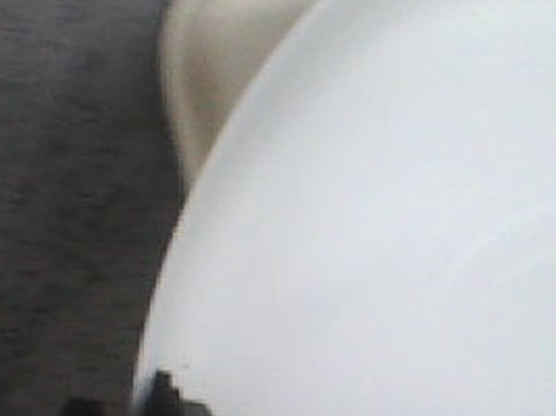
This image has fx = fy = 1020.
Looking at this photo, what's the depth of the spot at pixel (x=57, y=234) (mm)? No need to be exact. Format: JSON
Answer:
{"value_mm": 241}
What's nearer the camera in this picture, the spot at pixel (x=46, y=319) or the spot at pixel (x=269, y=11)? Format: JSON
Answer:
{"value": "spot at pixel (x=46, y=319)"}
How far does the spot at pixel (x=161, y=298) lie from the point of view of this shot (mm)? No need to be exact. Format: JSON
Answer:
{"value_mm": 140}
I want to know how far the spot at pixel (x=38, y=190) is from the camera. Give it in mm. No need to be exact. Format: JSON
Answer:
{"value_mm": 242}
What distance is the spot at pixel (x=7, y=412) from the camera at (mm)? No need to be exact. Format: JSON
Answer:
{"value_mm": 226}
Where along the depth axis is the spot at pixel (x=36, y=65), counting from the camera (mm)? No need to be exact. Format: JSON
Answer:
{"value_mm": 250}
